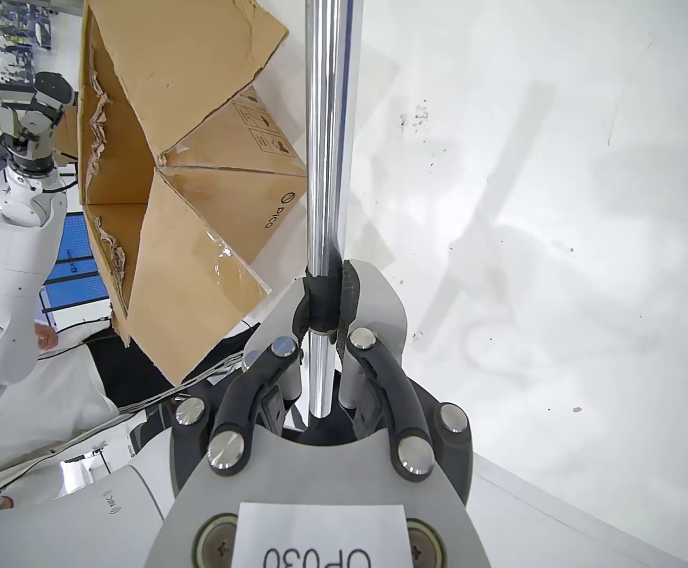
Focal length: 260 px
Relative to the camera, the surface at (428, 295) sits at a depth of 24 cm.
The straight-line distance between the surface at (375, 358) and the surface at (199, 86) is 22 cm.
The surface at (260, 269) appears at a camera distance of 41 cm.
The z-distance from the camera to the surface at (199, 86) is 18 cm.
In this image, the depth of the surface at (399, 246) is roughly 25 cm.
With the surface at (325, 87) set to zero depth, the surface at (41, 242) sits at 39 cm.
